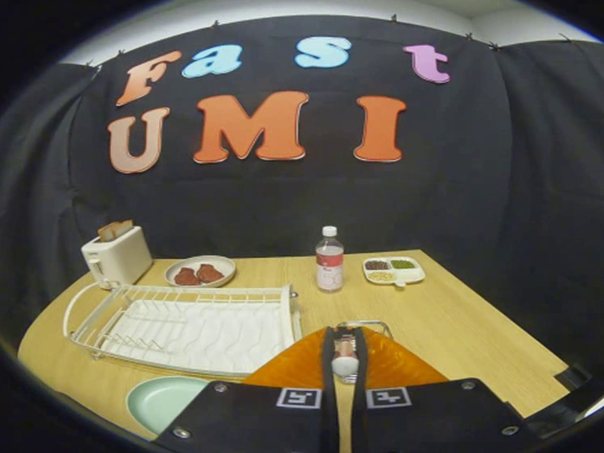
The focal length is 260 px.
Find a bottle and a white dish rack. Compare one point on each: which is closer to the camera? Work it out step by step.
Bottle: pixel (327, 250), depth ≈ 58.1 cm
White dish rack: pixel (203, 331), depth ≈ 42.9 cm
Depths: 42.9 < 58.1
Answer: white dish rack
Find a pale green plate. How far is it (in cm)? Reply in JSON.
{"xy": [159, 397], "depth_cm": 24.2}
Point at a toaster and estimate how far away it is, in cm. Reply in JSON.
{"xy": [117, 258], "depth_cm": 48.1}
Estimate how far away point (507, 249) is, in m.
0.810
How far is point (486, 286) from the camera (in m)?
0.892
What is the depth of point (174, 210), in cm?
69.8
